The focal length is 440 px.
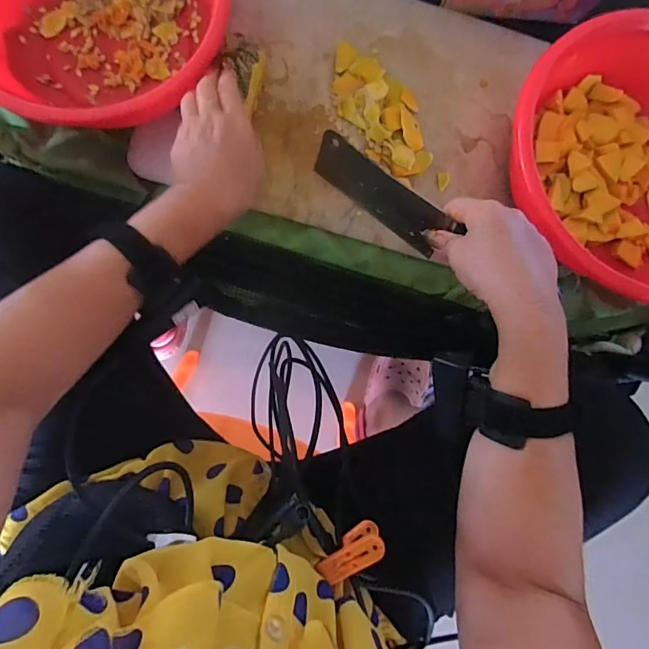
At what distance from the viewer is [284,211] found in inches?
19.38

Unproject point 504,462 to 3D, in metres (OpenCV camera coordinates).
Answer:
(0.130, 0.097, 0.342)

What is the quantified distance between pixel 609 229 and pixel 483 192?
0.145 metres

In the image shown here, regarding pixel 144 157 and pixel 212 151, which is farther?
pixel 144 157

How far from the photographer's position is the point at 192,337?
2.644 feet

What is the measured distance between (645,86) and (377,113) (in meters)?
0.325

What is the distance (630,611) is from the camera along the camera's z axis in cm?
199.3

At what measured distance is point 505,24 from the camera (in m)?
0.548

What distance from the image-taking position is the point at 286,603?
0.954 feet

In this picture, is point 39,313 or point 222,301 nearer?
point 39,313

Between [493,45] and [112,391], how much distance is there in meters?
0.608

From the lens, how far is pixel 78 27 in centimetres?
46.6

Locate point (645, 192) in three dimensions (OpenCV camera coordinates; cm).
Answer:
(38.6, -16.3, 52.6)

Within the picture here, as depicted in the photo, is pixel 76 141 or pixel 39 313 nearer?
pixel 39 313

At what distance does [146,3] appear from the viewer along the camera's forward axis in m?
0.467

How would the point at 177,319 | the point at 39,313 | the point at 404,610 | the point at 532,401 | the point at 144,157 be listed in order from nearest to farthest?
the point at 39,313 → the point at 532,401 → the point at 177,319 → the point at 404,610 → the point at 144,157

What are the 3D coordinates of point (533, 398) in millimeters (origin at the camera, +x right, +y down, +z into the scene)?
(149, 50, 331)

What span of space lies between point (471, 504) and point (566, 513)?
0.064 m

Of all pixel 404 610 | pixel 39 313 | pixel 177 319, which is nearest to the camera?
pixel 39 313

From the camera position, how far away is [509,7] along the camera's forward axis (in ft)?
1.649

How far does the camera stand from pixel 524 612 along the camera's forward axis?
0.324 meters

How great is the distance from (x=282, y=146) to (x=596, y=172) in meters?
0.359

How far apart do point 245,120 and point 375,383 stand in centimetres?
53.8
